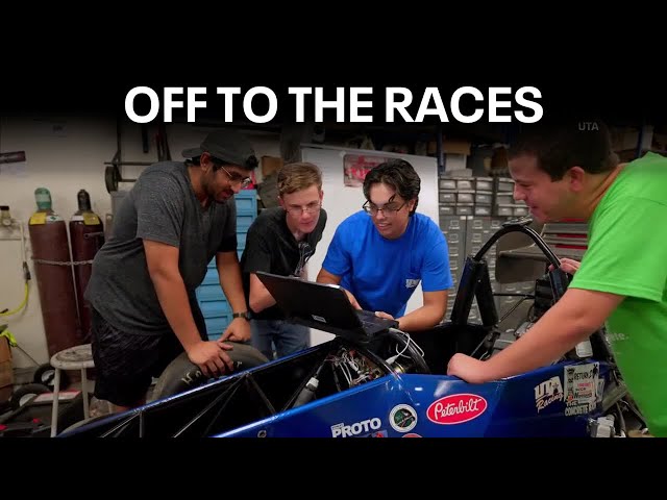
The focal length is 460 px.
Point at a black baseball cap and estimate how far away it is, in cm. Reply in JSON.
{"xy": [226, 149], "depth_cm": 147.9}
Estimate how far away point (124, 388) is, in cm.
170.1
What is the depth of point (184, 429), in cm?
131.9
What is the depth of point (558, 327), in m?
1.015
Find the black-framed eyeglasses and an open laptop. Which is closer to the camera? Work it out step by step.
Black-framed eyeglasses: at (385, 208), depth ~ 167.5 cm
Open laptop: at (323, 307), depth ~ 131.7 cm
Depths: 131.7 < 167.5
Closer to the camera: open laptop
